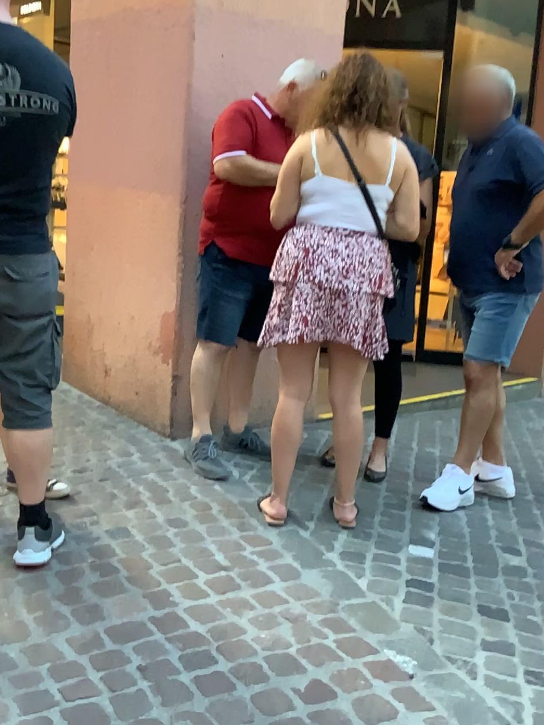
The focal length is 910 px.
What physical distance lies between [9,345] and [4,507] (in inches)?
25.8

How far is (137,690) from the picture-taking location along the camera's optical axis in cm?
205

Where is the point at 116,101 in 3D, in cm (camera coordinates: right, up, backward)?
(-71, 118, -411)

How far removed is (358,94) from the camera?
119 inches

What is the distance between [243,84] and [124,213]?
77 centimetres

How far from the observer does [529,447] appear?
4.54 metres

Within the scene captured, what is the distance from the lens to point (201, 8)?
145 inches

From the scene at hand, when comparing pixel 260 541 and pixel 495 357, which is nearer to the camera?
pixel 260 541

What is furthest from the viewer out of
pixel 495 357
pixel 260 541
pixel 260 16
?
pixel 260 16

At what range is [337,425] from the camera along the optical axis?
331 centimetres

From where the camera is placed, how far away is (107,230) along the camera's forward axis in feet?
13.8

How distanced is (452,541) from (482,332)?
2.99 feet

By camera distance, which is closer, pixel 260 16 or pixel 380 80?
pixel 380 80

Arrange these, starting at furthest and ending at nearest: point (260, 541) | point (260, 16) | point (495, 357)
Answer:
point (260, 16), point (495, 357), point (260, 541)

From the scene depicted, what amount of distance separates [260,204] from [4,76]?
1372 mm

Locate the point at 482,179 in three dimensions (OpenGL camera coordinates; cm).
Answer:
(82, 71, -355)

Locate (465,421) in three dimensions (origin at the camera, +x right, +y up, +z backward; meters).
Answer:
(0.76, -0.23, -3.62)

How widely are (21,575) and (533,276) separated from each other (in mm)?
2185

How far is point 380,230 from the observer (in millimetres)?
3078

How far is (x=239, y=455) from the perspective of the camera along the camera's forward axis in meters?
3.75

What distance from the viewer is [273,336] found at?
3.08 m

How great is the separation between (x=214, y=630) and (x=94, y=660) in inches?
13.0
